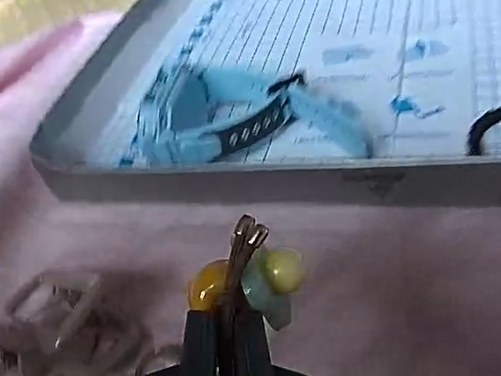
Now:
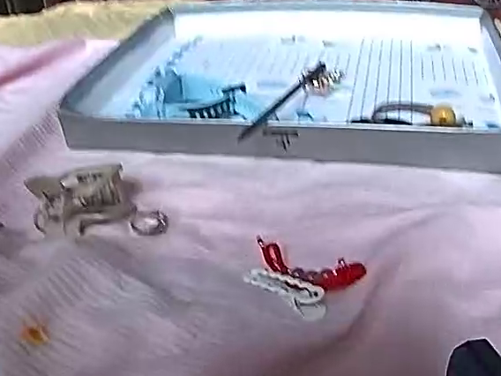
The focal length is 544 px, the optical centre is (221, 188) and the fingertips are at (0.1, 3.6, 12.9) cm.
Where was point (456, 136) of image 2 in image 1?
out of view
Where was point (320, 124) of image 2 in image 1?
[436, 154]
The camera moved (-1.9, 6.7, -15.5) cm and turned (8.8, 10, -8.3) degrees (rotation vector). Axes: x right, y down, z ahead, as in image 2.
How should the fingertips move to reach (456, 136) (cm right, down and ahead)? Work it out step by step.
Match in image 1: out of view, so can't triangulate
Estimated depth: about 31.7 cm
Right of the camera: about 14.7 cm
Down from the camera: about -3.2 cm
Offset = (right, down, depth) - fingertips = (14.7, -3.2, 31.7) - (0.1, 3.6, 12.9) = (14.6, -6.8, 18.8) cm
Between the fingers? no
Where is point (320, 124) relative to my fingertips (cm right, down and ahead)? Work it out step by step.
Match in image 1: (436, 154)
Lens distortion: significant, but it mostly cancels in the depth
With the camera's turn undone = (436, 154) rotated by (-8.8, -10, 8.3) degrees = (330, 261)
Disparity in y = 261 - 124 = 137 px
Pixels from centre = 261 - 188 = 73 px
Depth = (focal length * move down - pixels from centre * move ahead) / disparity = (544 * 6.7 - 73 * (-15.5)) / 137 = (3644.8 - (-1131.5)) / 137 = 4776.3 / 137 = 34.9 cm
Right of the camera = (x - centre x) * depth / focal length = (320 - 221) * 34.9 / 544 = 6.4 cm
Down from the camera = (y - centre y) * depth / focal length = (124 - 188) * 34.9 / 544 = -4.1 cm
Offset = (right, down, depth) - fingertips = (6.4, -4.1, 34.9) - (0.1, 3.6, 12.9) = (6.3, -7.7, 22.0) cm
Between the fingers? no
